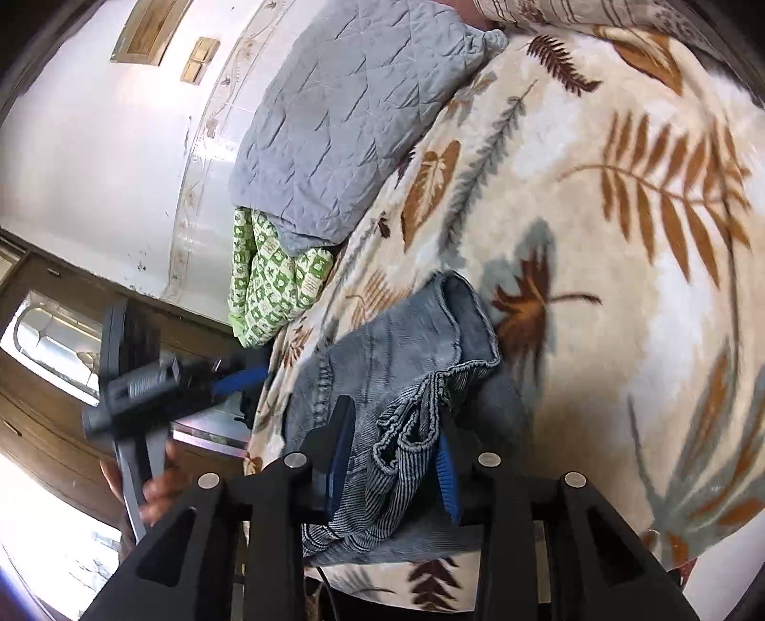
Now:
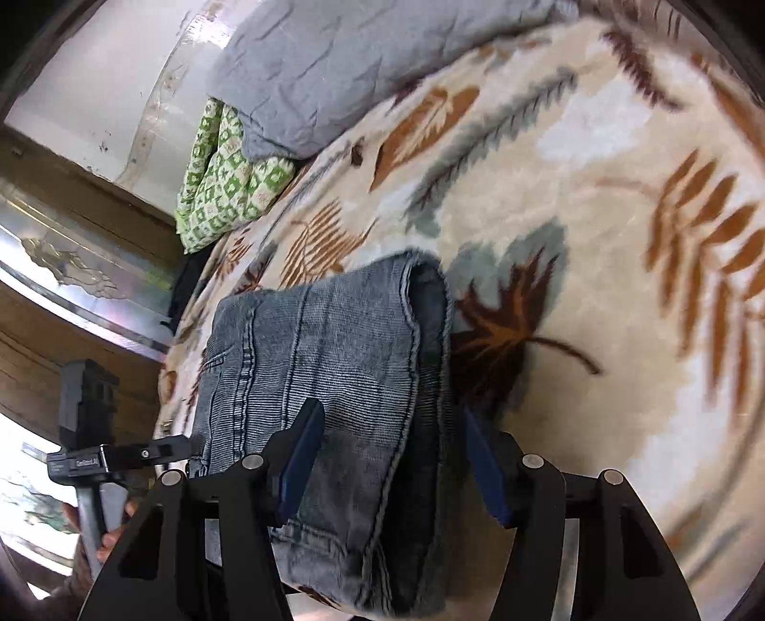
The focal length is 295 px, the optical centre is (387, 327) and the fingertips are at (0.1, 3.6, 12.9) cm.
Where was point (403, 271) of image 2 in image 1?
[435, 289]
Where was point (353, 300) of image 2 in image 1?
[404, 318]
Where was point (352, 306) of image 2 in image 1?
[405, 322]
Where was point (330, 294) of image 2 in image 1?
[386, 318]
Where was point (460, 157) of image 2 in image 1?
[463, 202]
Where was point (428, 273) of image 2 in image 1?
[453, 283]
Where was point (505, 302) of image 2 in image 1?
[523, 287]
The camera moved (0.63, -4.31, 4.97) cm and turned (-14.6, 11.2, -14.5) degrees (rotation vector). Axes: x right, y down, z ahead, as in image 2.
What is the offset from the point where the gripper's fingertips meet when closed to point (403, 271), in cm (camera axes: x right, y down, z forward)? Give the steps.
Match in image 1: (435, 289)
Lens distortion: small
With the camera's turn undone = (435, 289) rotated by (14.6, -11.2, 14.5) degrees = (397, 217)
Parallax in y = 217 − 271 = -54 px
Pixels from centre = 217 − 327 = -110 px
Depth = (focal length × move down − pixels from centre × move ahead) ÷ parallax = (295 × (-4.31) − (-110) × 4.97) ÷ (-54) = (-1271.45 − (-546.7)) ÷ (-54) = -724.75 ÷ (-54) = 13.4 cm
Right of the camera = (x − centre x) × depth ÷ focal length = (403 − 387) × 13.4 ÷ 295 = 0.7 cm
Down from the camera = (y − centre y) × depth ÷ focal length = (271 − 327) × 13.4 ÷ 295 = -2.5 cm
Offset = (right, down, depth) − fingertips = (0.7, -2.5, 13.4) − (0.1, 3.6, 12.9) = (0.6, -6.1, 0.5) cm
Between the fingers? no
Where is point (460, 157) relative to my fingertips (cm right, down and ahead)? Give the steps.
Match in image 1: (463, 202)
Lens distortion: too large to triangulate
Depth by eye ≈ 21.4 cm
Right of the camera ≈ 6.1 cm
Down from the camera ≈ -14.3 cm
Offset = (right, down, depth) − fingertips = (6.1, -14.3, 21.4) − (0.1, 3.6, 12.9) = (6.0, -17.9, 8.5) cm
Between the fingers? no
